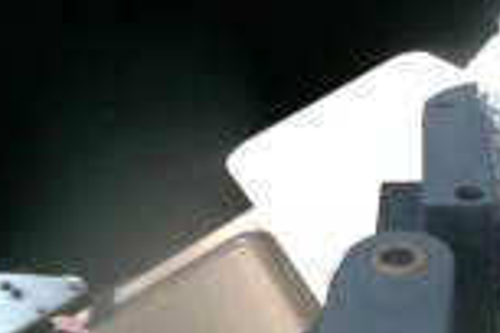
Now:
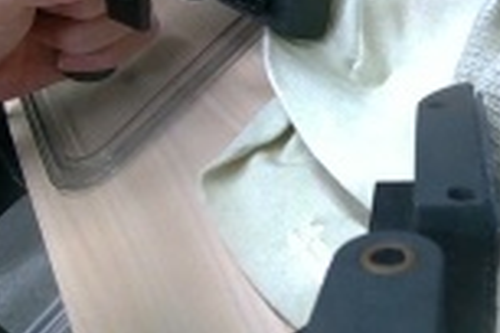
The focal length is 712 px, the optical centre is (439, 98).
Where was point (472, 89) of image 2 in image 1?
moved
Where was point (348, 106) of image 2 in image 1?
out of view
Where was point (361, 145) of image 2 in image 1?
out of view
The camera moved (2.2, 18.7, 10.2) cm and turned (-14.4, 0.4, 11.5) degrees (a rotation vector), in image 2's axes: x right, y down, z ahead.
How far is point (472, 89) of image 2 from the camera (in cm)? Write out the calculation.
Same point in image 1: it moved, so can't triangulate
Depth ≈ 11.0 cm
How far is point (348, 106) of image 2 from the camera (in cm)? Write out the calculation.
Same point in image 1: out of view, so can't triangulate
Depth ≈ 22.4 cm
